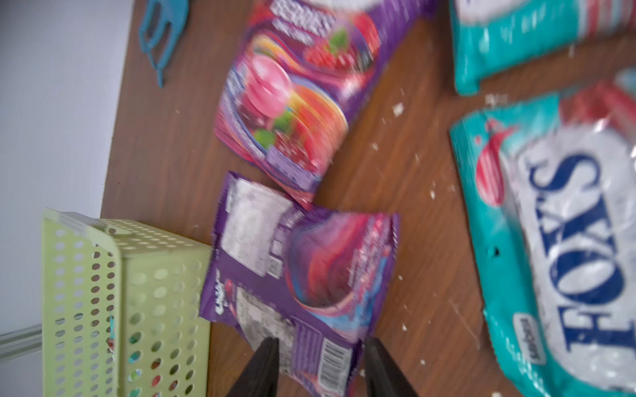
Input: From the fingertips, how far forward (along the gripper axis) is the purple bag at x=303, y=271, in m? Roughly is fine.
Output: About 0.05 m along the axis.
